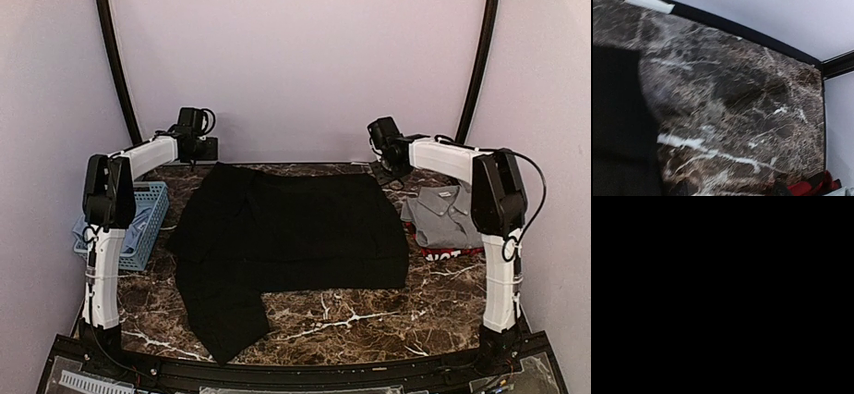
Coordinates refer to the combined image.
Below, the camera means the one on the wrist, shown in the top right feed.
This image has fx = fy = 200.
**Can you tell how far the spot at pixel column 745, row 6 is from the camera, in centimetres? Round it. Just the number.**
25

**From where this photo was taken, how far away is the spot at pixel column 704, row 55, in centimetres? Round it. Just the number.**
23

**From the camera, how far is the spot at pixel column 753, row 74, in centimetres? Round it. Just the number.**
26

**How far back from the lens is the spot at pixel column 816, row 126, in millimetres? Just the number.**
306

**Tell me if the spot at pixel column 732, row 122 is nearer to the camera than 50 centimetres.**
yes

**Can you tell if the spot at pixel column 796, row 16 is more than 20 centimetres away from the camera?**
yes

